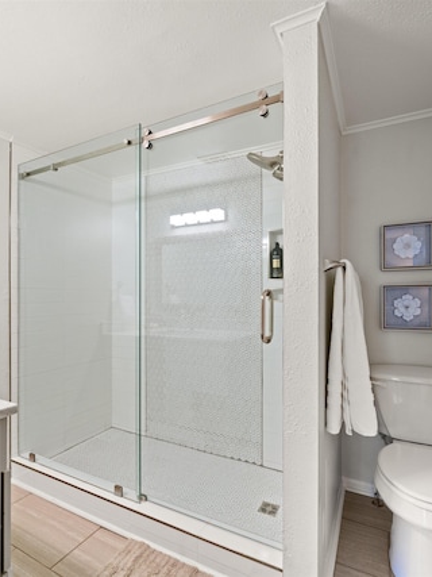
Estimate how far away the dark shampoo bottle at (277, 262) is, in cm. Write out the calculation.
Edges: (276, 241), (276, 279)
True size ~ 19.0 cm
Size in pixels = 279 - 241 = 38 px
Focal length ~ 340 px
Distance = focal length * true size / size in pixels = 340 * 19.0 / 38 = 170.0 cm
